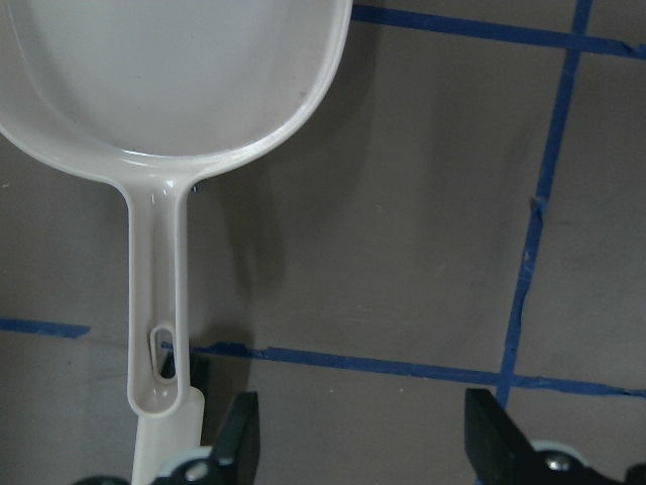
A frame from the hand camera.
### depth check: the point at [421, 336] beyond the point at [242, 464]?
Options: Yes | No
Yes

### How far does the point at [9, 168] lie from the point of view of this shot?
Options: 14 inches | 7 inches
14 inches

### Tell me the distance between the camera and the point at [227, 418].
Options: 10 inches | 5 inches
5 inches

